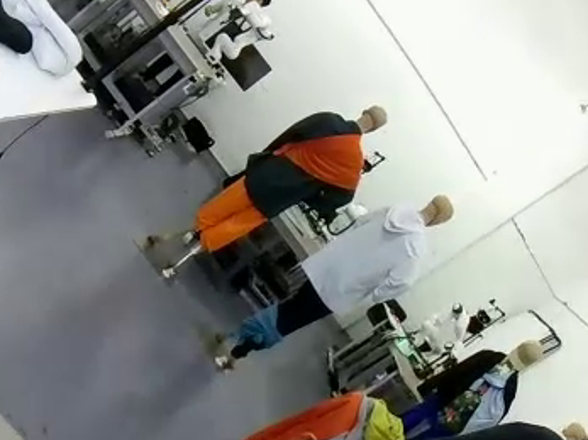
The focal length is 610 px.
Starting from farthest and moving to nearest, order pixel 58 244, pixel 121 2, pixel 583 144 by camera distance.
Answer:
pixel 583 144 > pixel 121 2 > pixel 58 244

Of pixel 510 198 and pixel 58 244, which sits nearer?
pixel 58 244

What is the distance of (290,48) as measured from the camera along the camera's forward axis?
5.965m

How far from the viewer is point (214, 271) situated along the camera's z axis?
463.9cm

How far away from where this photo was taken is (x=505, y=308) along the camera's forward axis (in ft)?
20.679

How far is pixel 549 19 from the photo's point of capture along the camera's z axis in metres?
5.503

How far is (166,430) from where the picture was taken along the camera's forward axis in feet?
8.776

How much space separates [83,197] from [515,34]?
4355 millimetres

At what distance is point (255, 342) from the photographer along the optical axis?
3475mm

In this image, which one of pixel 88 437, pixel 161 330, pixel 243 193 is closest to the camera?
pixel 88 437

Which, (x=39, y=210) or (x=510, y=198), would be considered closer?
(x=39, y=210)

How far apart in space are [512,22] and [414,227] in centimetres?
339.7

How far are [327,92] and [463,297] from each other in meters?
2.575

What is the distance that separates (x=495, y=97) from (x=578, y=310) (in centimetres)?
230.0

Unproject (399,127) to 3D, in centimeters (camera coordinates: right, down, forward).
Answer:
(103.7, -94.1, 603.8)

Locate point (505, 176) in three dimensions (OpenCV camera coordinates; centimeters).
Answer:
(215.3, -48.4, 601.4)

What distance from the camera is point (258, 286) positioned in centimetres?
465.1

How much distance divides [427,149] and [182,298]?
3.277 m

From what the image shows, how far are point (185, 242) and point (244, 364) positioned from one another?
2.937 feet

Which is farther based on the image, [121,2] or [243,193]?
[121,2]

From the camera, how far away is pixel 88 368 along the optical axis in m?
2.486

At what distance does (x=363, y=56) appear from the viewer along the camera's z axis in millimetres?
5903

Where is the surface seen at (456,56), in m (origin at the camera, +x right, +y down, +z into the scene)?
(1.567, -1.646, 5.769)
